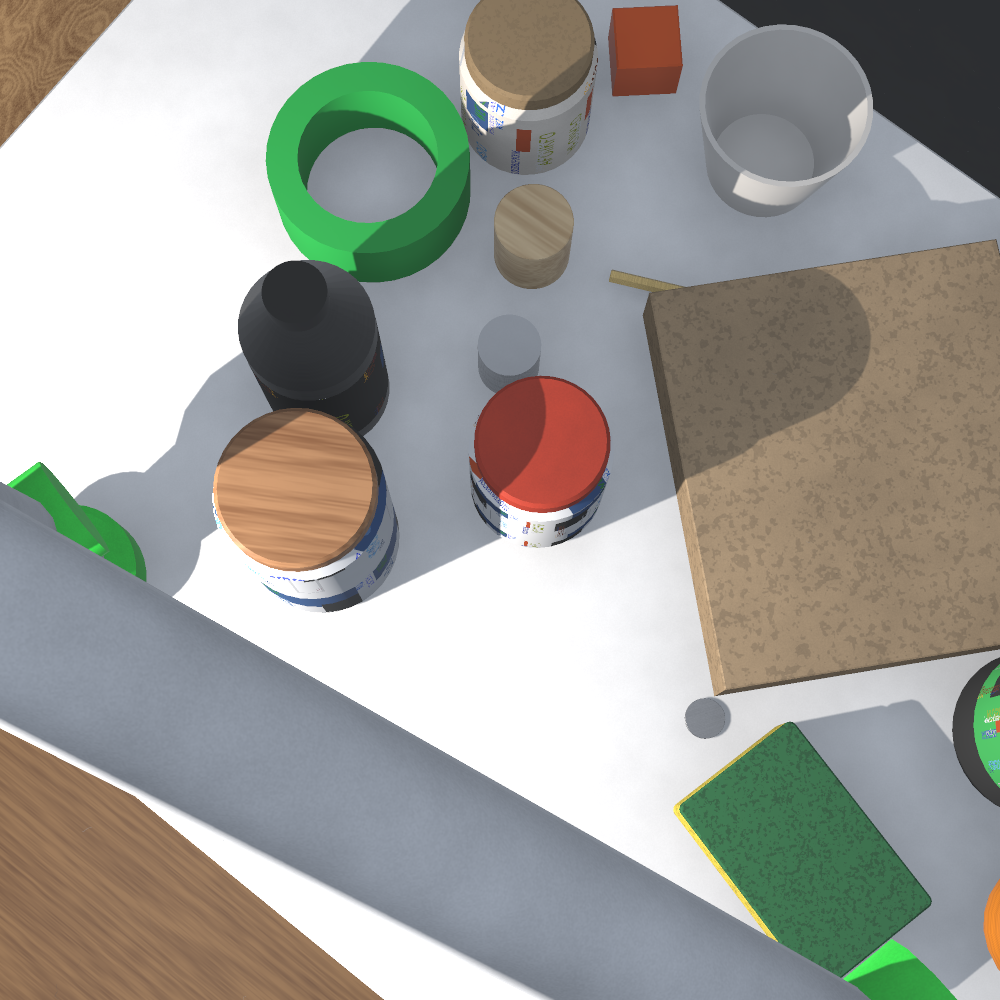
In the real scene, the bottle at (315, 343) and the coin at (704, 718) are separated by twenty-nine centimetres, point to point.
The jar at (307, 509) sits seventy-six centimetres from the camera.
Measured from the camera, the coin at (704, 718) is eighty-eight centimetres away.
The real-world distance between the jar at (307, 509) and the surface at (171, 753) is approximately forty-one centimetres.
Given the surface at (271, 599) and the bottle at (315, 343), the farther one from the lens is the surface at (271, 599).
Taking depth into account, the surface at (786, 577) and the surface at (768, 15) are ninety-two centimetres apart.
